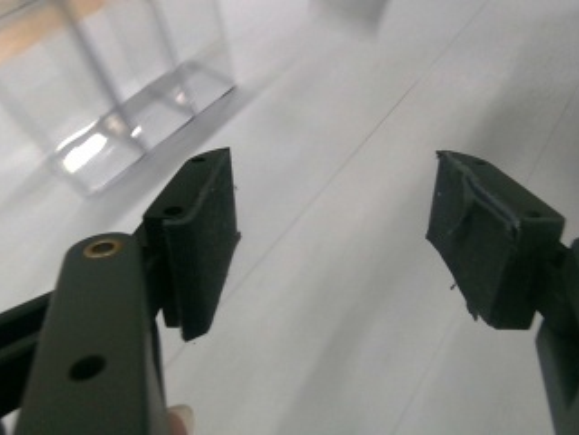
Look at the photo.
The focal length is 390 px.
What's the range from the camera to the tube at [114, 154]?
This photo doesn't show any tube.
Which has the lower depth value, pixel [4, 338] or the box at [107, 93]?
Pixel [4, 338].
